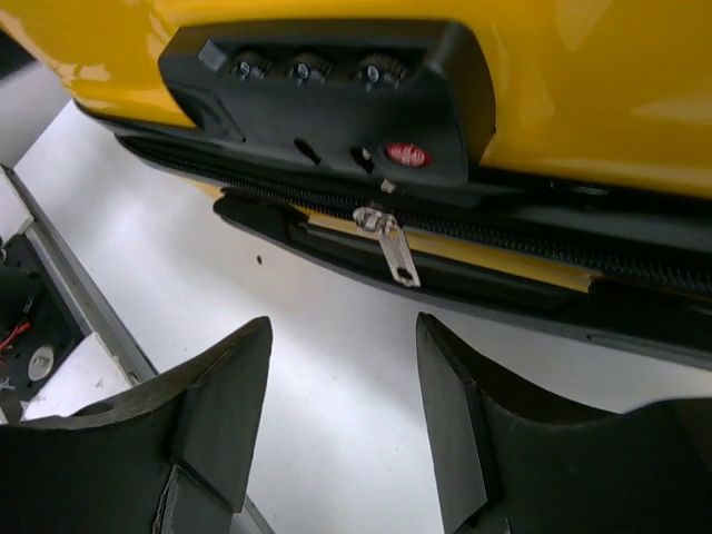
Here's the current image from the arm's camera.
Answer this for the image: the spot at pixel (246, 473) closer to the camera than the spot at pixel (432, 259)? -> Yes
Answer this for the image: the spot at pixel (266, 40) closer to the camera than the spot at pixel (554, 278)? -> Yes
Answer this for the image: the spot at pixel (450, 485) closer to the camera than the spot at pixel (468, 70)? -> No
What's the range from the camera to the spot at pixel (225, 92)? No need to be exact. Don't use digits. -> Four inches
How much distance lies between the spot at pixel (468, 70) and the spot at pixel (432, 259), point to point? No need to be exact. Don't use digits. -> Three inches
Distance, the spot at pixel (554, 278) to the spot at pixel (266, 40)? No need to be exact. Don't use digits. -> Four inches
